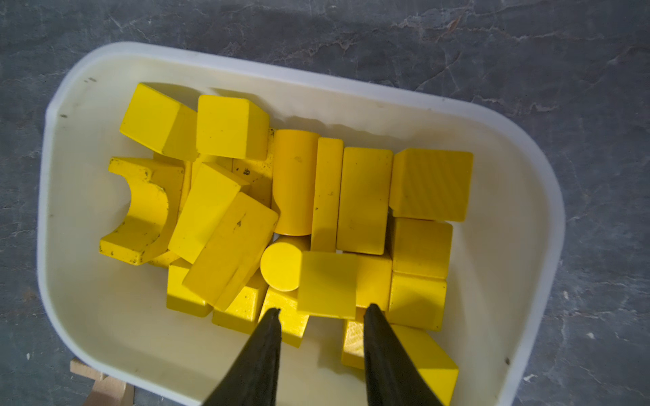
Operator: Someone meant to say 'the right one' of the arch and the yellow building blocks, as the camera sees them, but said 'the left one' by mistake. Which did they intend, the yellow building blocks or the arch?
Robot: the yellow building blocks
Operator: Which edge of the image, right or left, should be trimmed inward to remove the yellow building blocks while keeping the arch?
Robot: right
